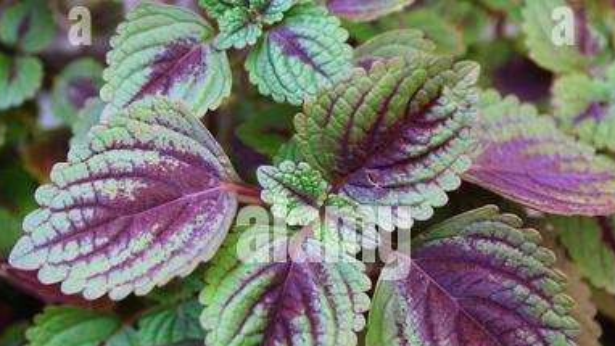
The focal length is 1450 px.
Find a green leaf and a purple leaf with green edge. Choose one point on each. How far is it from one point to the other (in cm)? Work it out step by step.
Green leaf: pixel (279, 317), depth ≈ 43.1 cm
Purple leaf with green edge: pixel (131, 205), depth ≈ 43.7 cm
Difference across the image ≈ 5.6 cm
Depth difference = 43.7 - 43.1 = 0.6 cm
Total distance = √(difference across the image² + depth difference²) = √(5.6² + 0.6²) = 5.6 cm
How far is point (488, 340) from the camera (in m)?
0.439
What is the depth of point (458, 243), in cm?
45.0
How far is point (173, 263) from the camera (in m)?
0.426
